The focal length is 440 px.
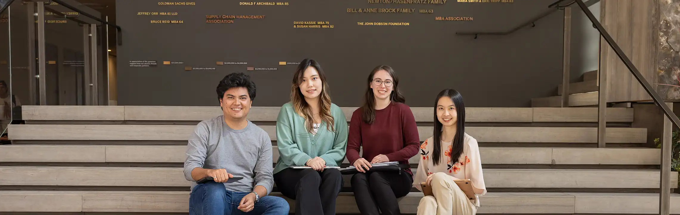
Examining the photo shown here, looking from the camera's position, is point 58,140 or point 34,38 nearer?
point 58,140

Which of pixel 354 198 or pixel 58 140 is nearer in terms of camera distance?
pixel 354 198

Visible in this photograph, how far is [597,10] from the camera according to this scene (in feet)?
17.3

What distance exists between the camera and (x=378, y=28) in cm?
582

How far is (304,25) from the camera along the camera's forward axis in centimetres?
584

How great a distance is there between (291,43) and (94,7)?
10.8 ft

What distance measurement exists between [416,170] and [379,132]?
0.61 m

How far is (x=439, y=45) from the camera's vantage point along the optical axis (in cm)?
583

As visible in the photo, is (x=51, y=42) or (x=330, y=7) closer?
(x=51, y=42)

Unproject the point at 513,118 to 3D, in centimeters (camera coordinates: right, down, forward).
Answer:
(150, 9, 382)

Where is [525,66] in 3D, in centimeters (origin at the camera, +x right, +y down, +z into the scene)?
(242, -53, 577)

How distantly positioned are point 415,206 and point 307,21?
11.9 feet

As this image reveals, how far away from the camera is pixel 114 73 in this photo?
5814mm

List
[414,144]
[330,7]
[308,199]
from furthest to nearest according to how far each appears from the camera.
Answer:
[330,7], [414,144], [308,199]

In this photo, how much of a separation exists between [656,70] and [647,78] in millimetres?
102

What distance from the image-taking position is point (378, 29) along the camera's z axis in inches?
229

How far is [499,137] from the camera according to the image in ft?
11.6

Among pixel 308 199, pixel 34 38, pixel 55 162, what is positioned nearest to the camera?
pixel 308 199

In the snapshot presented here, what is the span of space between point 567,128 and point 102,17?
5378 mm

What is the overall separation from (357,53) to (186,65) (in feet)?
7.43

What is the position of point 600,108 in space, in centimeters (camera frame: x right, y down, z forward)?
(202, 1, 343)

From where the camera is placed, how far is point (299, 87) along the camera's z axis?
2.71m

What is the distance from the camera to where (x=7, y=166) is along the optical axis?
3118 mm
